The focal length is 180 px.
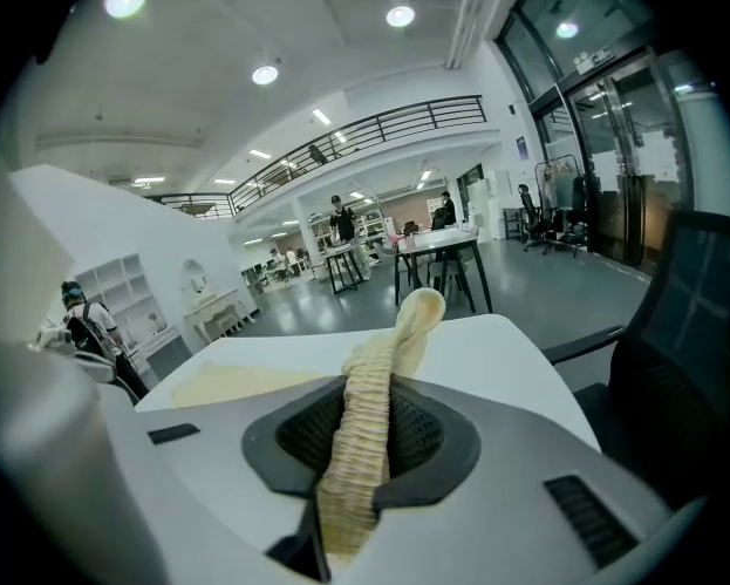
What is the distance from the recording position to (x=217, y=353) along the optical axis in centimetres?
59.2

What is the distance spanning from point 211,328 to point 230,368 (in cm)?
306.1

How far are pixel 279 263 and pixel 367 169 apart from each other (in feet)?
13.256

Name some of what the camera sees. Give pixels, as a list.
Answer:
- ribbed waistband (363, 424)

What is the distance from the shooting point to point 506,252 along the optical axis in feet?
9.183

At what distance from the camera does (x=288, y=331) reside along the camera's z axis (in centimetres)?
245.0

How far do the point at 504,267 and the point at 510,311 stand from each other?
4.108 ft

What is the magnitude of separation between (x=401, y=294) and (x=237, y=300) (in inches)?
117.64

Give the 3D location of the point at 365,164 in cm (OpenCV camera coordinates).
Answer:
(-0.4, -306.9, 369.8)

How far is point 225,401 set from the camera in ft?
1.074

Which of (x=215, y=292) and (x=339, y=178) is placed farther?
(x=339, y=178)

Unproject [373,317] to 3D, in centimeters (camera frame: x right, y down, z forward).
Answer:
(9.9, 30.0, 214.4)

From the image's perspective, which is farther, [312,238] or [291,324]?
[312,238]

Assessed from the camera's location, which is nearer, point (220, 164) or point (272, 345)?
point (272, 345)

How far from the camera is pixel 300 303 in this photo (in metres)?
3.543

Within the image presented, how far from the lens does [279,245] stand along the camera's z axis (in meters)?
5.895

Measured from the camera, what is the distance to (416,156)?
139.25 inches

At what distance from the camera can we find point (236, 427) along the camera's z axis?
10.03 inches
